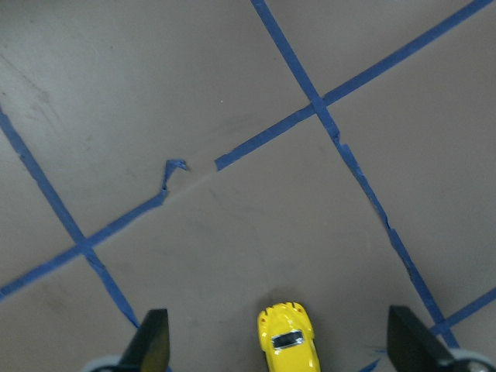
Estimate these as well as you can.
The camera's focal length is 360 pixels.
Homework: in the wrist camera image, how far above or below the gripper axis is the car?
Down by 7.9 cm.

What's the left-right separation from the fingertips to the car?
Right by 1.9 cm.

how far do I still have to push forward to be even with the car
13.3 cm.

